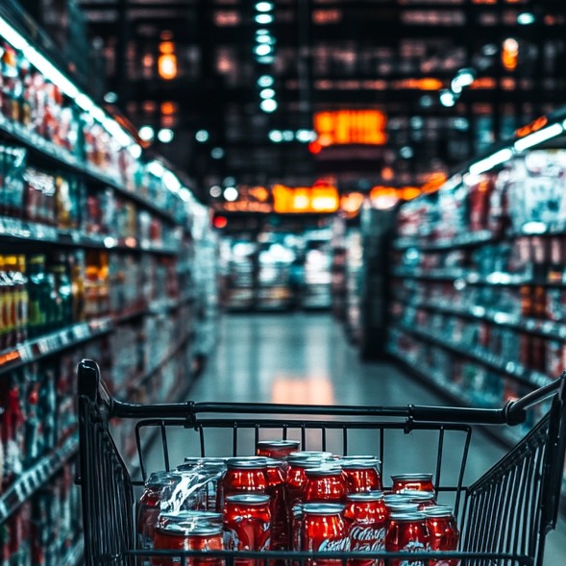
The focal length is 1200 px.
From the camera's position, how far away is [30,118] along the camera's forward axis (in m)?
4.36

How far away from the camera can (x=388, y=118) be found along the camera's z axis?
25.5m

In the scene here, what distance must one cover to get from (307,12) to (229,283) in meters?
20.8

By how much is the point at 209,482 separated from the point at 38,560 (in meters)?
2.45

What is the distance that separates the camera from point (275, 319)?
107 ft

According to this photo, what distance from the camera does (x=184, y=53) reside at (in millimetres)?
18396

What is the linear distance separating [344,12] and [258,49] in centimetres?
312

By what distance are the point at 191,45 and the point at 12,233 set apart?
526 inches

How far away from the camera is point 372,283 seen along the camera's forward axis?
56.9 feet

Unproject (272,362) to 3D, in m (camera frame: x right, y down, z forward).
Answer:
(-0.14, 1.07, 16.15)

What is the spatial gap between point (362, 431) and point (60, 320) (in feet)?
15.7

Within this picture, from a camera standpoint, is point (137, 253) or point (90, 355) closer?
point (90, 355)

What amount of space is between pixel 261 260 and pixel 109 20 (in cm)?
1993

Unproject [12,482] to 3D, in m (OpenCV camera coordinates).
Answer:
(-0.86, 0.63, 3.77)

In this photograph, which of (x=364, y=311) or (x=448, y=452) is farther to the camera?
(x=364, y=311)

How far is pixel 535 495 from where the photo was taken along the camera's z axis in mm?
1874

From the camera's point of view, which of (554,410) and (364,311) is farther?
(364,311)

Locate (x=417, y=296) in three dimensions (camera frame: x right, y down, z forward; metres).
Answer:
(1.60, 0.16, 14.37)

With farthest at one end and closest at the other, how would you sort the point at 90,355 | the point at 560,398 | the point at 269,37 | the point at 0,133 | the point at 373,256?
the point at 373,256 > the point at 269,37 > the point at 90,355 > the point at 0,133 > the point at 560,398

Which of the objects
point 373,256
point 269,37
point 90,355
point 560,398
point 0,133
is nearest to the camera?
point 560,398

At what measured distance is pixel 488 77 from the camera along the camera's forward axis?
19.8 metres

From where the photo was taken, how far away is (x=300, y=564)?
1.68 meters

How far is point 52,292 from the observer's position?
4.64 m
